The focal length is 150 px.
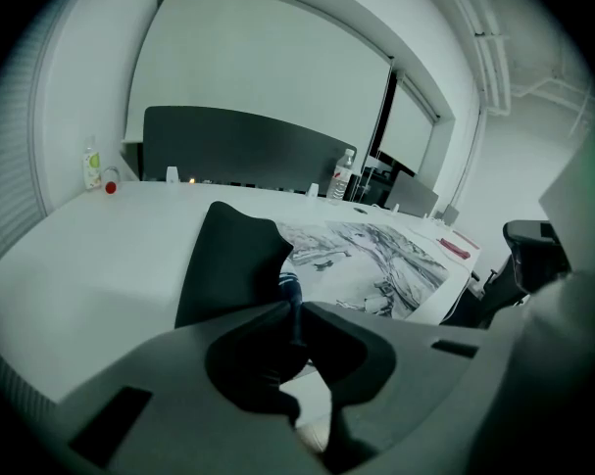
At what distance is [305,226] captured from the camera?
1.149ft

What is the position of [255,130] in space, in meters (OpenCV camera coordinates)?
(-0.135, -0.341, 0.399)

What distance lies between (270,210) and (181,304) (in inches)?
11.67

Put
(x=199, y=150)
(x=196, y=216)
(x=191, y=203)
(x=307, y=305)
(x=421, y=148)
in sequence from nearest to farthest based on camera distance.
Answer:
(x=307, y=305), (x=196, y=216), (x=191, y=203), (x=199, y=150), (x=421, y=148)

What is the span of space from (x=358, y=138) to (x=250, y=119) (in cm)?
64.5

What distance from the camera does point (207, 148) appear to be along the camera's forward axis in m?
0.378

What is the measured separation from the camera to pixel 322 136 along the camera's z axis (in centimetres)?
47.7

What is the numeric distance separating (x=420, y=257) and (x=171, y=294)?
56.7 centimetres

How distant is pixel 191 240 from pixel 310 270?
0.196 m

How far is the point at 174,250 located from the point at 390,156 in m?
1.358

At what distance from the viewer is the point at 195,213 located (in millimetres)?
276

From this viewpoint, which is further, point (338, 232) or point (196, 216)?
point (338, 232)

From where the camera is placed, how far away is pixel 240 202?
381 mm

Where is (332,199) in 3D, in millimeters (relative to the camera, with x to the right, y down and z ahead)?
(144, -156, 580)

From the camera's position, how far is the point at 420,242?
0.489 meters

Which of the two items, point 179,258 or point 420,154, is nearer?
point 179,258

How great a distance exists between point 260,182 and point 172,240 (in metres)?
0.382

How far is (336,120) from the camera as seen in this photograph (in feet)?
2.037

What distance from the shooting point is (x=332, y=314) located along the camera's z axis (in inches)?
3.21

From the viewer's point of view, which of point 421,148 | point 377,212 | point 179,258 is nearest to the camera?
point 179,258

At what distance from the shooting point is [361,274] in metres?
0.244

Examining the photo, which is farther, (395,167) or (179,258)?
(395,167)

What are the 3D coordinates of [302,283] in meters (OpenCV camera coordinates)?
(0.007, 0.063, 0.198)
